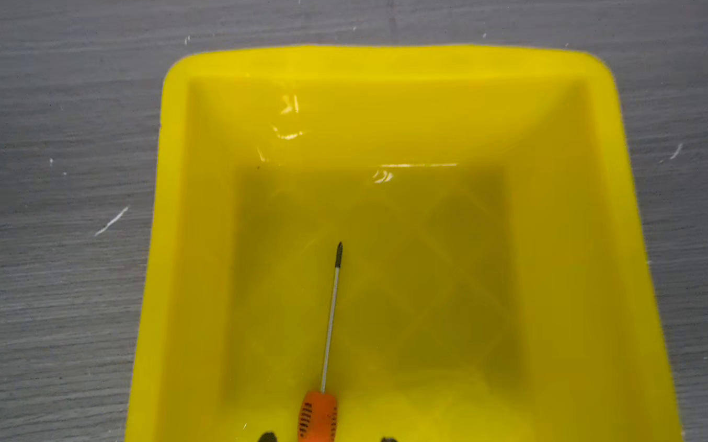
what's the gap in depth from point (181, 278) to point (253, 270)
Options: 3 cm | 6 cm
6 cm
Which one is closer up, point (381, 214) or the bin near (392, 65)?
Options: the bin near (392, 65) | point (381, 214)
the bin near (392, 65)
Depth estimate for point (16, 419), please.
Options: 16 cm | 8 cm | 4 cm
16 cm
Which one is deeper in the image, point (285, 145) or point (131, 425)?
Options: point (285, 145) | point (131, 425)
point (285, 145)
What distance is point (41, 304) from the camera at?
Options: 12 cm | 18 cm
18 cm
